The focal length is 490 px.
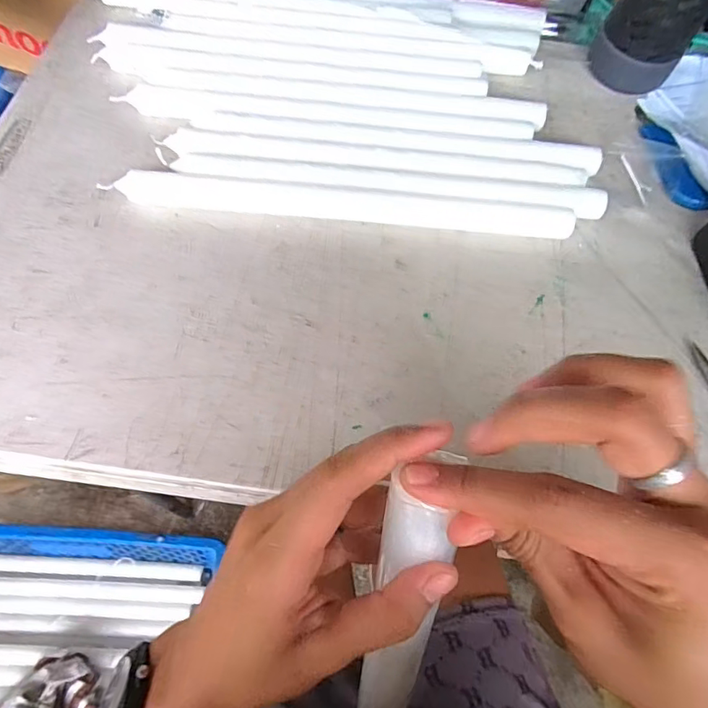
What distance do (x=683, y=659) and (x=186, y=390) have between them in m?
0.343

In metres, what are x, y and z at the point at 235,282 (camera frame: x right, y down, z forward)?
(-0.106, -0.064, 0.439)

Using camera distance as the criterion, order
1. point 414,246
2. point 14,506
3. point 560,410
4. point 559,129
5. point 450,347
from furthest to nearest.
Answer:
point 14,506
point 559,129
point 414,246
point 450,347
point 560,410

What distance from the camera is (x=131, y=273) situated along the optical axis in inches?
17.18

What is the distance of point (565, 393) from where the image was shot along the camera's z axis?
0.150m

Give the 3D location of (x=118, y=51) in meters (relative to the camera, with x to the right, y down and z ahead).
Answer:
(-0.260, -0.334, 0.544)

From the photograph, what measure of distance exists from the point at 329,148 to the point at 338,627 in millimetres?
439

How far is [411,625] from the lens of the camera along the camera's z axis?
17.9 centimetres

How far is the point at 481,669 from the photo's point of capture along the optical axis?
1.486 feet

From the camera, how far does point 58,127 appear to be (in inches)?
20.35

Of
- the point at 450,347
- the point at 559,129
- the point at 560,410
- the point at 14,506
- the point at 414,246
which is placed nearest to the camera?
the point at 560,410

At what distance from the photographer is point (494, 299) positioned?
0.446m

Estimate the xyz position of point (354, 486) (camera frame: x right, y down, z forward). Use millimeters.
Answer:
(0, 45, 168)

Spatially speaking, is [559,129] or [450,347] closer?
[450,347]

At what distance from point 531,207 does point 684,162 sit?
19.5cm

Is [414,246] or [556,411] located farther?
[414,246]

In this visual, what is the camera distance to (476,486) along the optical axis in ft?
0.509

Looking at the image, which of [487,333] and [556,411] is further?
[487,333]

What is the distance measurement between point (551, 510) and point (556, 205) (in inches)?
16.05

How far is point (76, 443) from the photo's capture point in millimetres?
371

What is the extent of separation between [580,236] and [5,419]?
1.756 ft

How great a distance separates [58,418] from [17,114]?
364 millimetres

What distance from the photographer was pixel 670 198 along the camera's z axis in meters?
0.520
